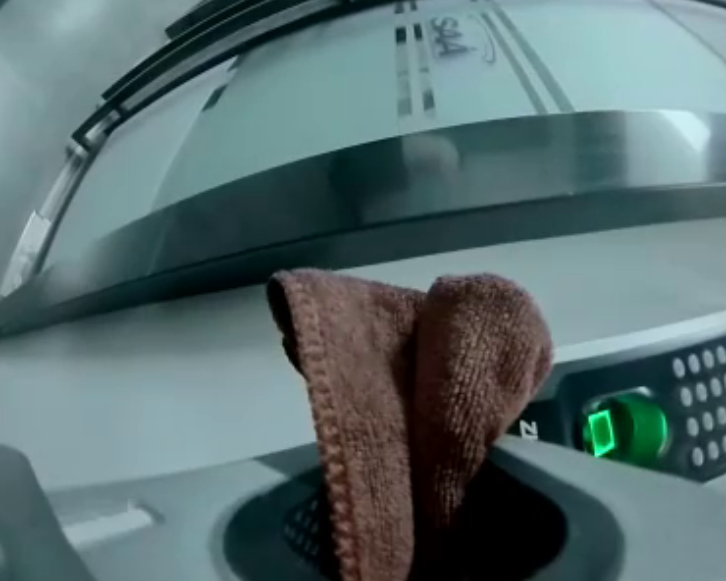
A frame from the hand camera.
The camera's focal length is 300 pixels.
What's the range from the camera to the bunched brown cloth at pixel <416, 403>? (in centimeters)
7.2 centimeters
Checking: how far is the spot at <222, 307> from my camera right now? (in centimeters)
21.8 centimeters
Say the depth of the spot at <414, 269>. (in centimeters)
17.9 centimeters
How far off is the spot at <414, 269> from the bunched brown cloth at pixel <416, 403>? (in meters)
0.117 meters
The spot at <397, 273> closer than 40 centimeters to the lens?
yes
